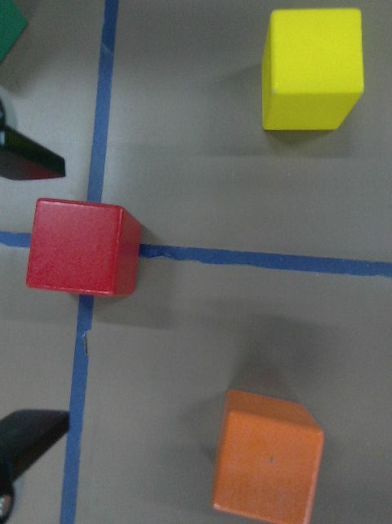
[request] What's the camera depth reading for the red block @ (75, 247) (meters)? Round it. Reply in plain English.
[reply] 0.20 meters from the camera.
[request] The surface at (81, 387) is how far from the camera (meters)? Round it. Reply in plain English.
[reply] Its depth is about 0.25 meters.
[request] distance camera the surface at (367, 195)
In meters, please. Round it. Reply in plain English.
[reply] Approximately 0.24 meters.
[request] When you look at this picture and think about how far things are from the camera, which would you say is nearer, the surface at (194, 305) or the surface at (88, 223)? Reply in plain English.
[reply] The surface at (88, 223) is closer to the camera.
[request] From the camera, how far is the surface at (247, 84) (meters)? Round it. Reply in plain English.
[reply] 0.25 meters.
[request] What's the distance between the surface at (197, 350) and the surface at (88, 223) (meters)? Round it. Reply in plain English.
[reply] That's roughly 0.10 meters.
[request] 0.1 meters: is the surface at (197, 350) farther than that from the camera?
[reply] Yep
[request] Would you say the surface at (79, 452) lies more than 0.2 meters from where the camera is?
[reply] Yep
